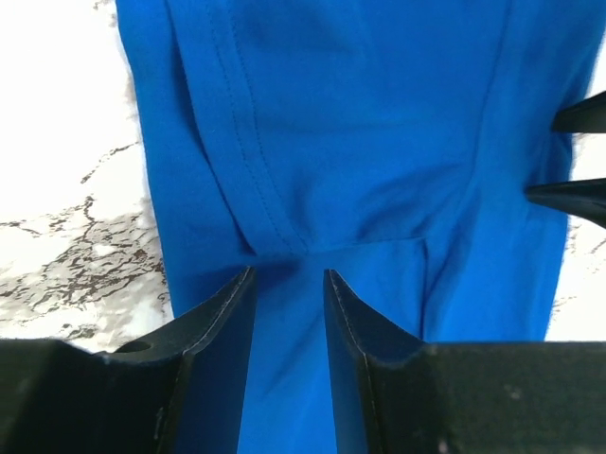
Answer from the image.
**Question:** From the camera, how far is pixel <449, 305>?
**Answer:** 18.9cm

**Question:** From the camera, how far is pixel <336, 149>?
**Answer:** 14.8cm

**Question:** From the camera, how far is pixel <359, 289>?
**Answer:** 17.3cm

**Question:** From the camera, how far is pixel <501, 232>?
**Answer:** 19.8cm

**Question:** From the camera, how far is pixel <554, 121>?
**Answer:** 19.4cm

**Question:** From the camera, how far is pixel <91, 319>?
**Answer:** 13.8cm

